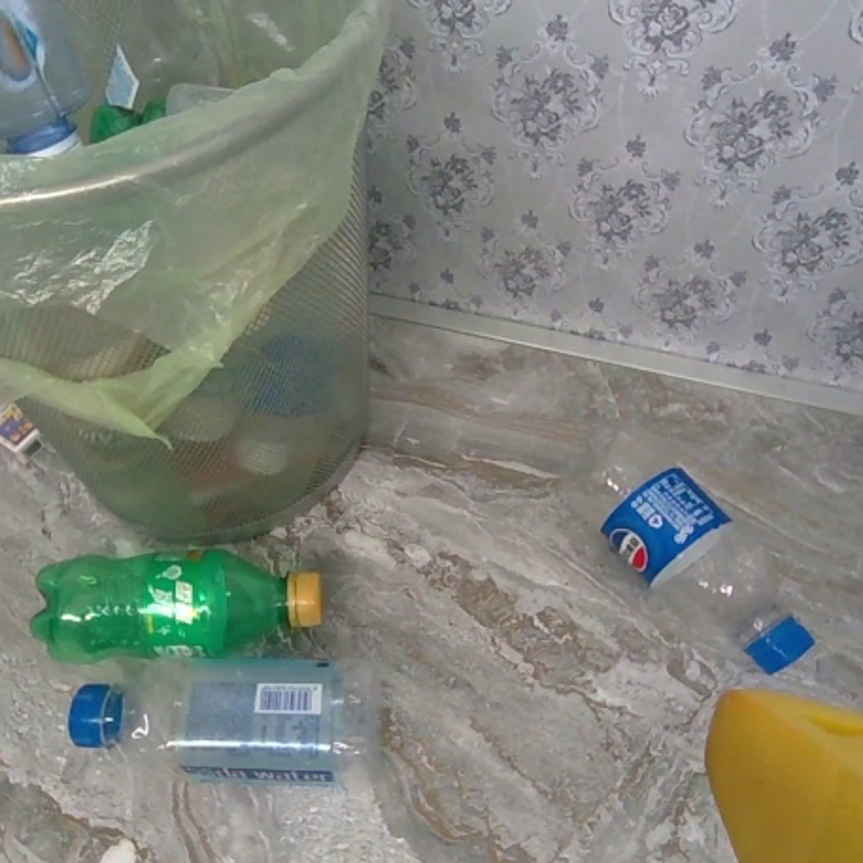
If someone behind the camera can't find the green bottle at 176,601, should I say check to the right or left of the crushed bottle at 686,539?
Answer:
left
If someone looked at this image through the back of the sheet, on which side of the green bottle at 176,601 would they see the crushed bottle at 686,539, right or left?
Answer:
left
